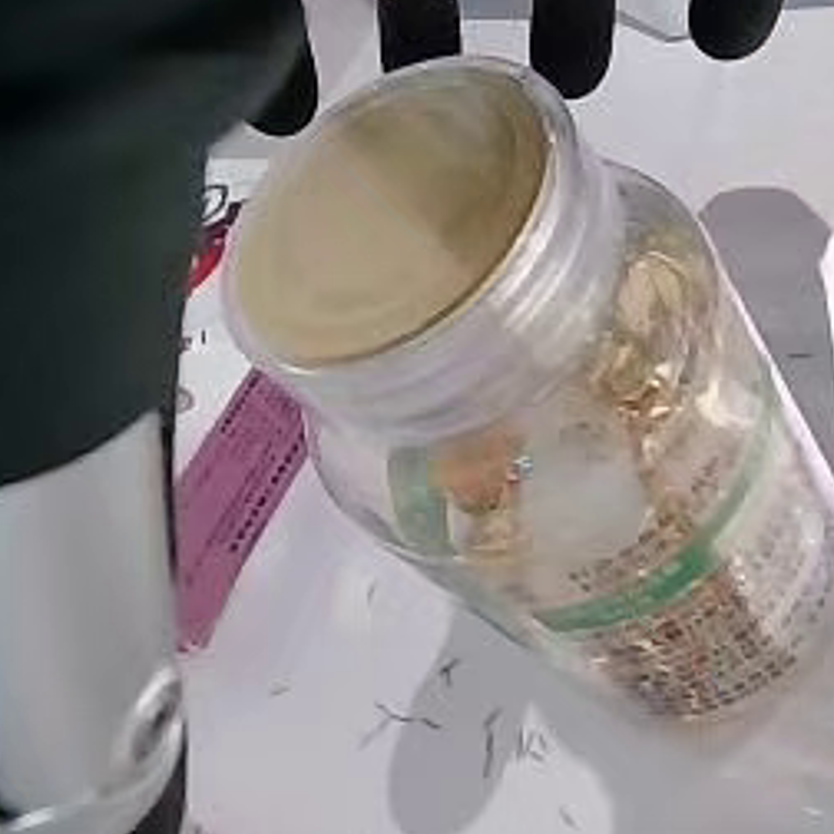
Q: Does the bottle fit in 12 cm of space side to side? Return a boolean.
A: True
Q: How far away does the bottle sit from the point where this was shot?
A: Roughly 10.1 cm from the viewpoint.
